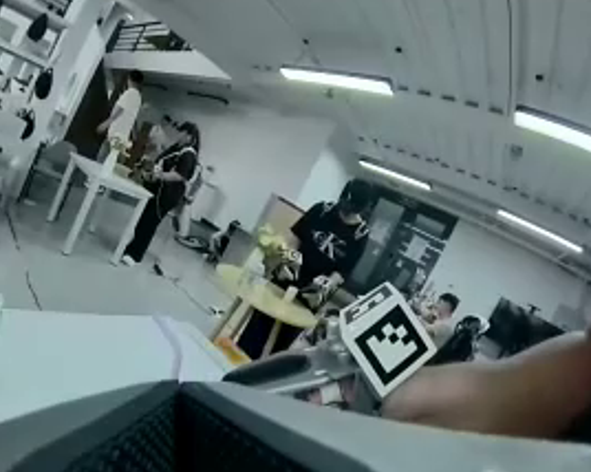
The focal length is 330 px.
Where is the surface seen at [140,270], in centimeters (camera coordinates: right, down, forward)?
(-145.6, 34.8, 293.9)

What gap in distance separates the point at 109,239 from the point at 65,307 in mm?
1683

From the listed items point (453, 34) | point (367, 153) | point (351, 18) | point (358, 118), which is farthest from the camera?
point (367, 153)

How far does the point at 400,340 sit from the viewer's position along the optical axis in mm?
310

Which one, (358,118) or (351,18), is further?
(358,118)

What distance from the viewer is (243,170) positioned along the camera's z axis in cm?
486.0

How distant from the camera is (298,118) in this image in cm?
476.3

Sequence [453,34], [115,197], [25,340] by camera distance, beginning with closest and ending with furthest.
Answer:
[25,340] → [453,34] → [115,197]

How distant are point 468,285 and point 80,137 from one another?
7.119m

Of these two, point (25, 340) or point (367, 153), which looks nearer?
point (25, 340)

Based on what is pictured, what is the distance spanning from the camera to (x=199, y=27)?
3.522 metres

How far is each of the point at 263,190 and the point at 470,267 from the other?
11.529ft

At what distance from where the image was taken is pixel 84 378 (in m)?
0.404

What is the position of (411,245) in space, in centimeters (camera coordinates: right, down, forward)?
(187.8, 16.4, 565.3)

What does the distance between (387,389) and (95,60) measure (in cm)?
577.0

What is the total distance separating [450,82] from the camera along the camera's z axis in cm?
295.2

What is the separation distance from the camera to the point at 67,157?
2771 millimetres

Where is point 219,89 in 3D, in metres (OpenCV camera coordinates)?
(-1.106, -2.355, 4.972)

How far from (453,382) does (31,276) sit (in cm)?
228.7

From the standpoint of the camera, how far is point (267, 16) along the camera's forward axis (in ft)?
9.739

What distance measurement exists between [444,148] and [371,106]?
1.136m

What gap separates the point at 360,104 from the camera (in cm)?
418.0

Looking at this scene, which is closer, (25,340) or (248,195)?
(25,340)
